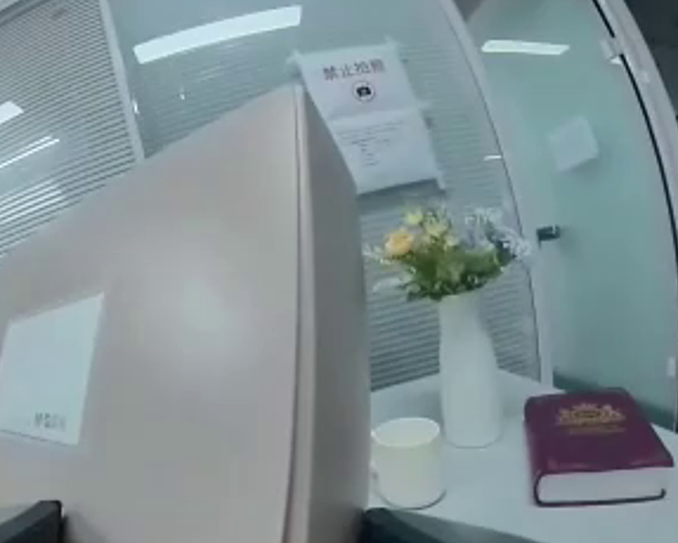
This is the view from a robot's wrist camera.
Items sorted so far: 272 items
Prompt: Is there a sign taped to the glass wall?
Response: Yes, there is

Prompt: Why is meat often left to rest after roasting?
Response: So it keeps its juices

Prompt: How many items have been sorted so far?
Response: So far, 272 items have been sorted.

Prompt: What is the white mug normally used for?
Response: Holding drinks

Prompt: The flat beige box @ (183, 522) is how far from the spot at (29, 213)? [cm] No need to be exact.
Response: 123 centimeters

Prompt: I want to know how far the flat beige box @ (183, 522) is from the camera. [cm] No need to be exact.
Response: 6 centimeters

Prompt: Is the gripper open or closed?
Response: Open, around a box

